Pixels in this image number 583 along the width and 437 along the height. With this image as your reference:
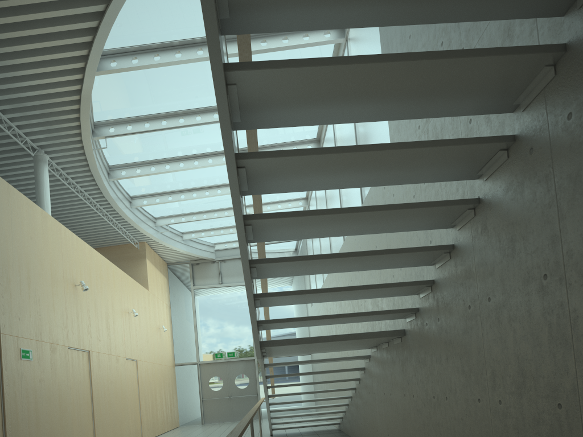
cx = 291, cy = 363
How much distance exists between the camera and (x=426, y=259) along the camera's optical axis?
3.82m

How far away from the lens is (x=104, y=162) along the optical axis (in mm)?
9499

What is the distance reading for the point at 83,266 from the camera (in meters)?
8.92

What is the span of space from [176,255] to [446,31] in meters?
13.5

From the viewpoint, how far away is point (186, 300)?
16784 millimetres

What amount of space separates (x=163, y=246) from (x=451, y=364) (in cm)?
1249

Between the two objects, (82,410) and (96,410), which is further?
(96,410)

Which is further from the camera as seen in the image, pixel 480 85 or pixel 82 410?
pixel 82 410

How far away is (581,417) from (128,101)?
8165 mm

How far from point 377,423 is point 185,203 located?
8.69 m

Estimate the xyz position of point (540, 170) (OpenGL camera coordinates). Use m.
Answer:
(1.24, 0.96, -2.41)

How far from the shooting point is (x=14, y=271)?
641 centimetres

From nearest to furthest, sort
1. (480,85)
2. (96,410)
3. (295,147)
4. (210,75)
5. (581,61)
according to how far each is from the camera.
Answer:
(581,61) → (480,85) → (210,75) → (96,410) → (295,147)

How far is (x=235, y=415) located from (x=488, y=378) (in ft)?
45.9

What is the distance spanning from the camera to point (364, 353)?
7.31m

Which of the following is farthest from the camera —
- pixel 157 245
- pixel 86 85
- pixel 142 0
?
pixel 157 245

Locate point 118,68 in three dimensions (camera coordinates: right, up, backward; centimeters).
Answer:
(-237, 405, -664)

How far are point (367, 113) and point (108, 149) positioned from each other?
8250 mm

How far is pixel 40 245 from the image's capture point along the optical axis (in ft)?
23.8

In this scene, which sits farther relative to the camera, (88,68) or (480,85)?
(88,68)

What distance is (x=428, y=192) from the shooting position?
400cm

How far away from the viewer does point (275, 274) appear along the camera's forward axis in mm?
3880

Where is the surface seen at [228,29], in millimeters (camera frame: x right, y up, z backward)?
(-268, 1411, -2043)
